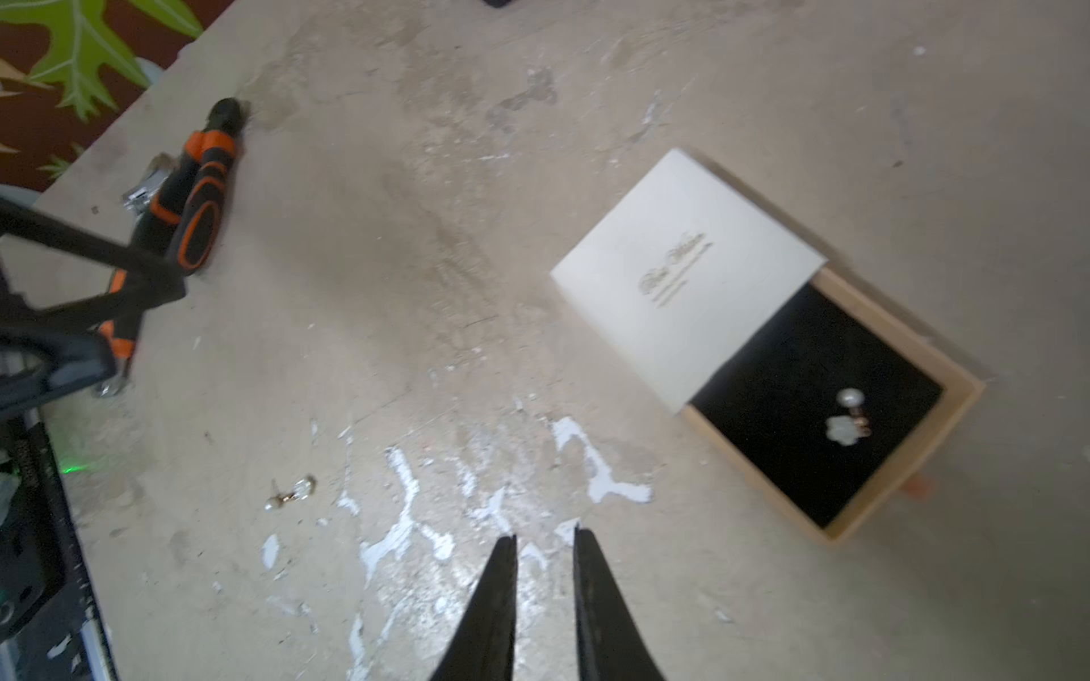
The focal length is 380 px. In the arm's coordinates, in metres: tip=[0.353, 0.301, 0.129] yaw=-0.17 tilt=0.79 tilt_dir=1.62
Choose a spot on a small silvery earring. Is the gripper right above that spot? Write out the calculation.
Small silvery earring: at (846, 429)
Spot straight below the gripper: (590, 509)
Error right in the image ~ 0.115 m
Error up in the image ~ 0.036 m
Image right, in the arm's axes = (cos(yaw), sin(yaw)) = (cos(-0.17), sin(-0.17)) = (0.986, -0.169)
Image up, in the arm's axes = (-sin(yaw), cos(yaw)) = (0.169, 0.986)
Move = error right * image right + error up * image up = 0.115 * (0.986, -0.169) + 0.036 * (0.169, 0.986) = (0.119, 0.016) m
Target = tip + move = (0.353, 0.301) + (0.119, 0.016) = (0.472, 0.317) m
Length of the move = sqrt(0.119**2 + 0.016**2) = 0.120 m
Lined up (within 0.02 m)? 0.120 >= 0.02, so no
